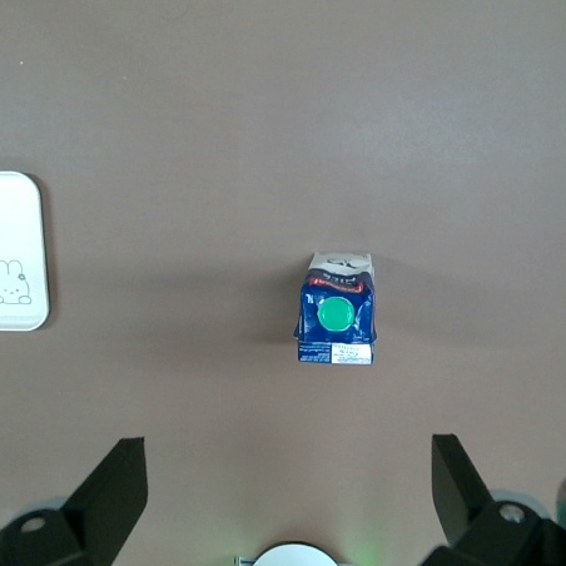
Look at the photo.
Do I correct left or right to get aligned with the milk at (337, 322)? right
